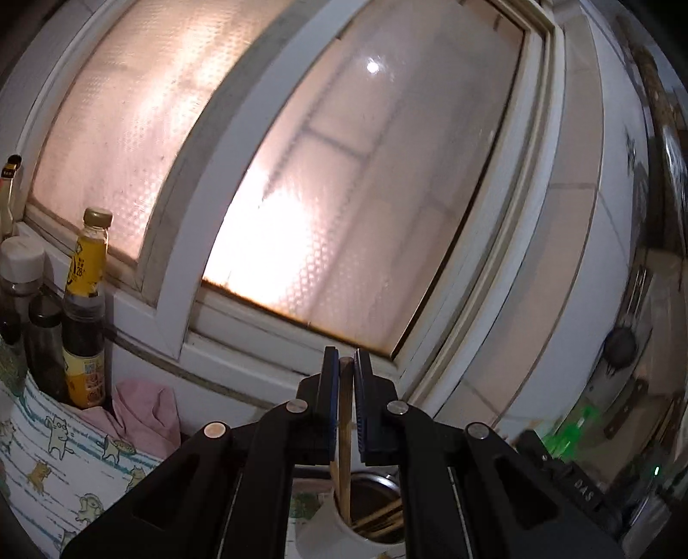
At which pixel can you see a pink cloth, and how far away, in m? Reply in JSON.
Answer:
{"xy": [146, 413], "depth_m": 0.209}

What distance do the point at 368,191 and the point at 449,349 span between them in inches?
10.05

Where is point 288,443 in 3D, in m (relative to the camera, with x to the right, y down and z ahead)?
(-0.015, 0.043, 0.063)

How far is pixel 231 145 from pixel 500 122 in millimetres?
450

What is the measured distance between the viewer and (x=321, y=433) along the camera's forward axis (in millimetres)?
70

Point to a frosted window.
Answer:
(323,172)

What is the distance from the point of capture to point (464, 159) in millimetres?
358

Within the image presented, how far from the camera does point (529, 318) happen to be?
27.7 centimetres

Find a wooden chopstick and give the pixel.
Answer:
(344, 430)

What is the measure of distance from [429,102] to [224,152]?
1.061 feet

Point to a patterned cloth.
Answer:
(65, 465)

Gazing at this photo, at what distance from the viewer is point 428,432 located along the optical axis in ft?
0.214

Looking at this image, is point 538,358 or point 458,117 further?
point 458,117

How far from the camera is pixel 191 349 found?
26.2 centimetres

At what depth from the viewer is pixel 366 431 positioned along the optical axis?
0.237 ft

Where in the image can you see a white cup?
[340, 538]

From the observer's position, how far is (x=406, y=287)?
392 mm

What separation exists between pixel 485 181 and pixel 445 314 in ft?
0.744

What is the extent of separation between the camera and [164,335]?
0.239 m

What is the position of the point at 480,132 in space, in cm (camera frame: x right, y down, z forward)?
(23.7, -26.5, 35.1)

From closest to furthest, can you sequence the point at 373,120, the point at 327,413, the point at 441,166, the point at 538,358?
the point at 327,413 < the point at 538,358 < the point at 373,120 < the point at 441,166

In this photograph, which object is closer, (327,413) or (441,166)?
(327,413)
